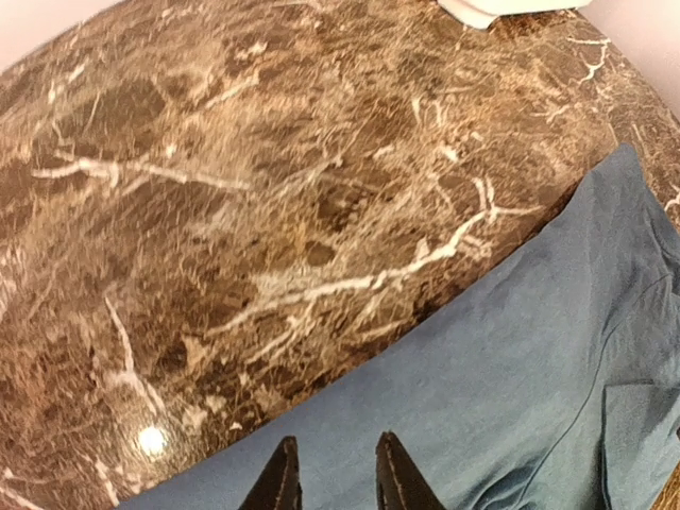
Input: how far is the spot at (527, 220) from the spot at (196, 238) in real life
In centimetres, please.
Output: A string stretched from the spot at (196, 238) to the spot at (527, 220) would measure 21.0 cm.
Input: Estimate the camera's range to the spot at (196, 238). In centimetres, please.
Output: In this image, the depth of the spot at (196, 238) is roughly 19.5 cm.
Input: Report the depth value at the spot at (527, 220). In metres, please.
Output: The depth of the spot at (527, 220) is 0.221 m.
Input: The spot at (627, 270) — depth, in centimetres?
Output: Along the camera's viewing axis, the spot at (627, 270) is 20.6 cm out.
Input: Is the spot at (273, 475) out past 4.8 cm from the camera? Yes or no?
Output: yes
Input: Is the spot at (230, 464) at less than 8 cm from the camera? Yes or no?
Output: no
